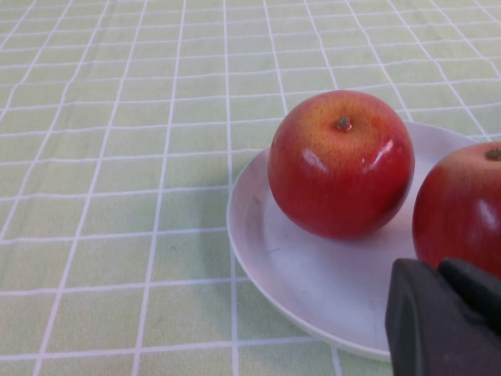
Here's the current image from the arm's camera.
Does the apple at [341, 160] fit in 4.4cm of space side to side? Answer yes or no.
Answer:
no
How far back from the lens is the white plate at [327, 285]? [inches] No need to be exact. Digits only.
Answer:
10
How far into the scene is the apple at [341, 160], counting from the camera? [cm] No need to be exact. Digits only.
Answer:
23
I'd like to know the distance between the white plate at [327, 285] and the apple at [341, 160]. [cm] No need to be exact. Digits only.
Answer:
7
